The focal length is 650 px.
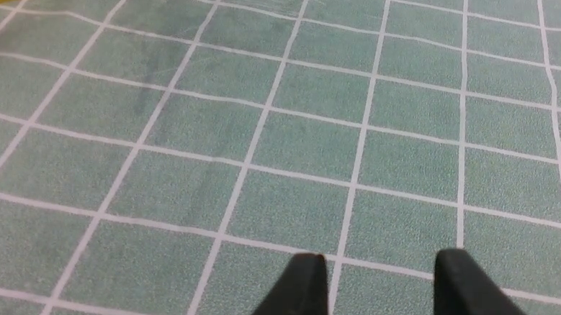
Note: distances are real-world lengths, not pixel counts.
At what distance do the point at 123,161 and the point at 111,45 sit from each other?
82 mm

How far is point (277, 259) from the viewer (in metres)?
0.257

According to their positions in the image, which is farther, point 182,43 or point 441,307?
point 182,43

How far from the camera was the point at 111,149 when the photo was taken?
0.293 metres

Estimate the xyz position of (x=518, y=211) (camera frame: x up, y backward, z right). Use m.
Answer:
(-0.024, -0.278, 0.104)

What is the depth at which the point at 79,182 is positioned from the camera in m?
0.279

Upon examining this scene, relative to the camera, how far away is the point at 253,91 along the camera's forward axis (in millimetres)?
324

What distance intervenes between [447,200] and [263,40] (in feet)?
0.448

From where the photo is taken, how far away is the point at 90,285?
247 mm

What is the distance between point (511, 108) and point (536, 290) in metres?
0.109

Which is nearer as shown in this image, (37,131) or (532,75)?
(37,131)

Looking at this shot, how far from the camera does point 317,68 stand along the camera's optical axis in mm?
340

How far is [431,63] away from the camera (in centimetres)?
34.8

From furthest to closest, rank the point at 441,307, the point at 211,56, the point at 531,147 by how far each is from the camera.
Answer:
the point at 211,56
the point at 531,147
the point at 441,307

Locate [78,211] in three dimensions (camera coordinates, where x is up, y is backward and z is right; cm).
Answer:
(-2.1, -26.9, -7.8)

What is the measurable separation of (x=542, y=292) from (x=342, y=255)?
0.262 ft

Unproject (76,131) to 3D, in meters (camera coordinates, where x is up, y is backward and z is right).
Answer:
(0.011, -0.299, -0.089)

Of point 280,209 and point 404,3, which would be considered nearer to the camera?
point 280,209

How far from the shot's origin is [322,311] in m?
0.105

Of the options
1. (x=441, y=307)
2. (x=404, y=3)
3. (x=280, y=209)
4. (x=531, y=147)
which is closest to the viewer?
(x=441, y=307)

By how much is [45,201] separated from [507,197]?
7.59 inches

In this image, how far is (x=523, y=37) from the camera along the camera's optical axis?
14.58 inches

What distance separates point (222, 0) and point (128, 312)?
20.0 cm
